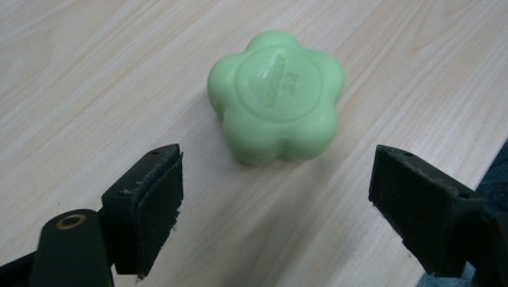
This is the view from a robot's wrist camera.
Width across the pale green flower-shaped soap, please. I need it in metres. ~0.061 meters
